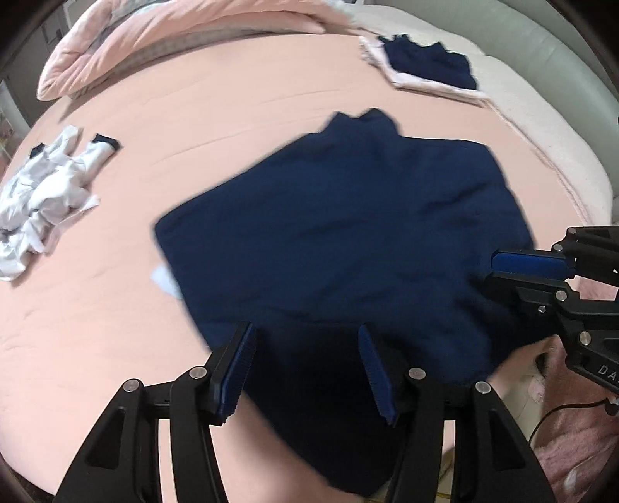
1. Identify whichever of the spot at (x=254, y=431) and the spot at (x=469, y=257) lies farther from the camera.
Farther: the spot at (x=469, y=257)
2. Identify whichever of the spot at (x=316, y=127) and the spot at (x=405, y=238) lies farther from the camera.
Farther: the spot at (x=316, y=127)
3. Identify whichever of the spot at (x=143, y=267) and the spot at (x=370, y=156) lies farther from the camera.
Farther: the spot at (x=370, y=156)
